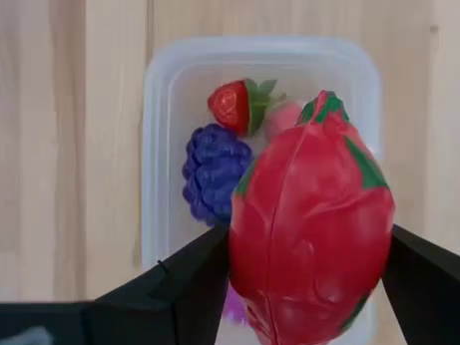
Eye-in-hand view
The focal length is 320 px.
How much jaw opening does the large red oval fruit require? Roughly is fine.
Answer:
5 cm.
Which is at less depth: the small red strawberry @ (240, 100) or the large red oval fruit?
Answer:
The large red oval fruit.
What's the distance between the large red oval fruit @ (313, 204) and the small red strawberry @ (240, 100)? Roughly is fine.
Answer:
12 cm.
